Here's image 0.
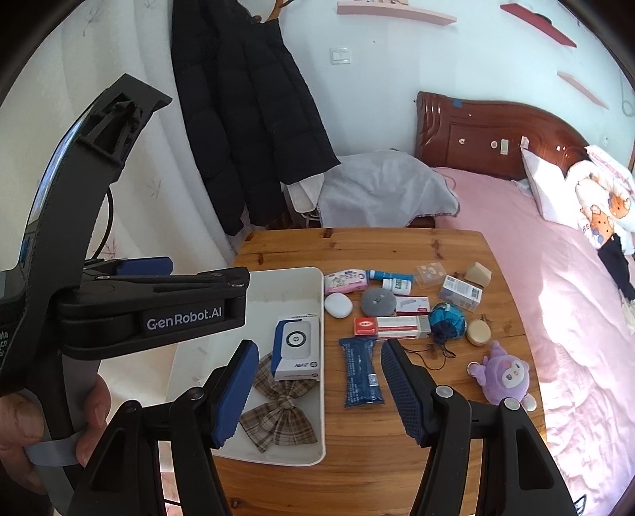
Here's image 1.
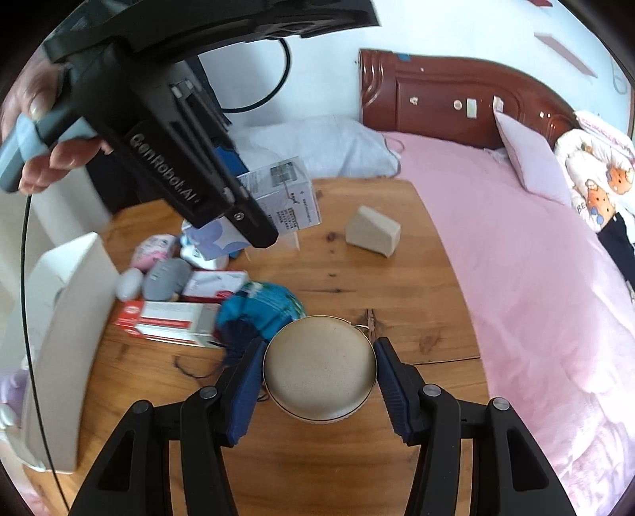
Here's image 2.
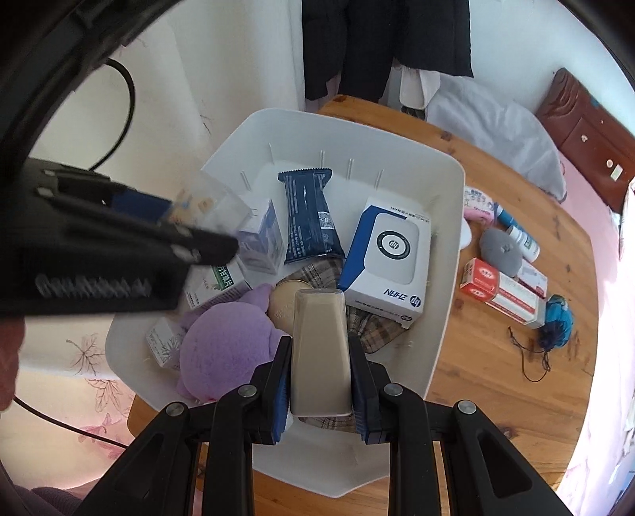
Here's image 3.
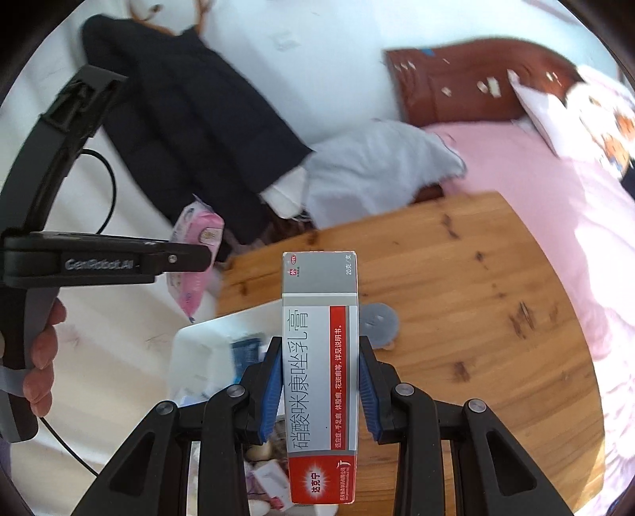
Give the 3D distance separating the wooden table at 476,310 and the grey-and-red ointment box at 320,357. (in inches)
12.4

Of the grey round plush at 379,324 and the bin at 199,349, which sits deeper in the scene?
bin

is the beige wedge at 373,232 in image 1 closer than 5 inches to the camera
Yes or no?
no

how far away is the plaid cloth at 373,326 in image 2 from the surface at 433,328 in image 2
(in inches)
2.4

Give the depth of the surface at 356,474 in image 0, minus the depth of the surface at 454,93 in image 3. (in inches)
-16.4

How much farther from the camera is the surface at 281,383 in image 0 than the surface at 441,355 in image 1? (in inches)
7.2

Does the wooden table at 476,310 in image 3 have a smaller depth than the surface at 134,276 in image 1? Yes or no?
no

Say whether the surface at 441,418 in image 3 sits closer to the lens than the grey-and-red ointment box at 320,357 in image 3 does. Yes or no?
yes

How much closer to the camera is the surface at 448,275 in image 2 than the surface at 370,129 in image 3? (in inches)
23.0

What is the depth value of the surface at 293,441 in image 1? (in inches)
6.1

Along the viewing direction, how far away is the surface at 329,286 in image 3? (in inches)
4.3

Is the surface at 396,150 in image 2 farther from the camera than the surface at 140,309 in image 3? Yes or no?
no

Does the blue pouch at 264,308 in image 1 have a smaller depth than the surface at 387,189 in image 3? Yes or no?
yes

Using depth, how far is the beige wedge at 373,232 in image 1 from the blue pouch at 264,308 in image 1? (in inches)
5.4

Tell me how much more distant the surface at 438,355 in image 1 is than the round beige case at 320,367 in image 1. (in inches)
3.4

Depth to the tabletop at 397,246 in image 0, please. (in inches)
22.5

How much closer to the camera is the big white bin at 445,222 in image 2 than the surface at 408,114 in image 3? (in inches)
23.3

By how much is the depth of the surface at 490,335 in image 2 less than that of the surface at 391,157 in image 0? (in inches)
26.8

